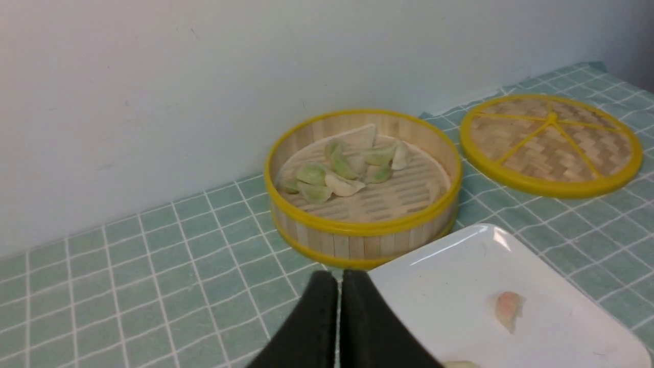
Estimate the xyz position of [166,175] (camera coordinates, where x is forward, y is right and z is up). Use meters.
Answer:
(0.642, -0.226, 0.020)

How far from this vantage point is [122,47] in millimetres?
521

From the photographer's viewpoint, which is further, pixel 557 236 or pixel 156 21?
pixel 557 236

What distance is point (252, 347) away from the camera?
48.4 centimetres

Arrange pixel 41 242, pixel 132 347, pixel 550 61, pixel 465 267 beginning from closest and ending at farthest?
pixel 132 347 → pixel 465 267 → pixel 41 242 → pixel 550 61

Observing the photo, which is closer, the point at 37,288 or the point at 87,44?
the point at 87,44

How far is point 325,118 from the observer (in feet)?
2.296

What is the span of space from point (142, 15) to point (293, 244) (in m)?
0.314

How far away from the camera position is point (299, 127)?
67.7 cm

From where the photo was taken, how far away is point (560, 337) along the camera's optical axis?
1.554 feet

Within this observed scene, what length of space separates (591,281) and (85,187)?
62.6 centimetres

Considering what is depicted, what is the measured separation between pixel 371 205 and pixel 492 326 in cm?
20.6

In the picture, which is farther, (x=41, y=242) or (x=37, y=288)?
(x=41, y=242)

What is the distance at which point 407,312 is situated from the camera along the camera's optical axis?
1.651ft

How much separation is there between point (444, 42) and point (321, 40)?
227 mm

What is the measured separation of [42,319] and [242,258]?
23.0cm

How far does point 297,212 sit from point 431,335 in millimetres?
199

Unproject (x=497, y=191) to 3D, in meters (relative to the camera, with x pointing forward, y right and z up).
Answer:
(0.654, 0.239, -0.003)

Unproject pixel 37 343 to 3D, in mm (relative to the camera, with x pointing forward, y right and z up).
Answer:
(499, -315, -165)

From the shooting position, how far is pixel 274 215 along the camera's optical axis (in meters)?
0.602

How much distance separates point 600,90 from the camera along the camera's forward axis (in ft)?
2.800

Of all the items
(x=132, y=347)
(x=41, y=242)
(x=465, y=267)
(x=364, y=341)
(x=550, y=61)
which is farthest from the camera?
(x=550, y=61)

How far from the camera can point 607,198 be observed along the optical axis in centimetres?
63.3
